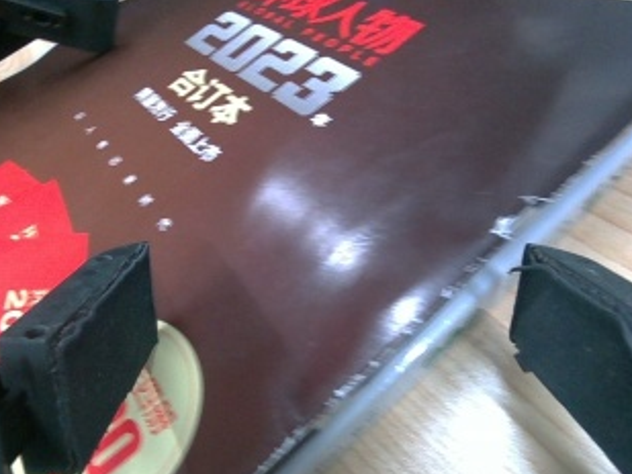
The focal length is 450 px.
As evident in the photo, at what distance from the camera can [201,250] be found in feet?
0.37

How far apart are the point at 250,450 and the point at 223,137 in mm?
90

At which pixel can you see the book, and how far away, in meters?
[324, 176], 0.117 meters

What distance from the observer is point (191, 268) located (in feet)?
0.36

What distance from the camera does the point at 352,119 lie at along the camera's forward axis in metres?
0.13

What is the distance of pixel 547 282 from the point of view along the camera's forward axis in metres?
0.08

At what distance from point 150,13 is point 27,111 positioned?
6.8 cm

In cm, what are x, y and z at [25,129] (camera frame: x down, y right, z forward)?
(-4.2, -11.4, 16.9)

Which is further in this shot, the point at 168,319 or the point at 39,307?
the point at 168,319

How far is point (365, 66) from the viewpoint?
137mm

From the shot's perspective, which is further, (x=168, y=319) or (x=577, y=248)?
(x=577, y=248)

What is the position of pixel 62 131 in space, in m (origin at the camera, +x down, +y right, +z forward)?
(-0.039, -0.095, 0.161)

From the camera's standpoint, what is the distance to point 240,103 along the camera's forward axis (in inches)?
5.63

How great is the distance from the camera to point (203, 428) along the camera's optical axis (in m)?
0.09

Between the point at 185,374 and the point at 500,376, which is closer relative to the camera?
the point at 185,374

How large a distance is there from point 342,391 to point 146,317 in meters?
0.04

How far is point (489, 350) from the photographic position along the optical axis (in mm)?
117
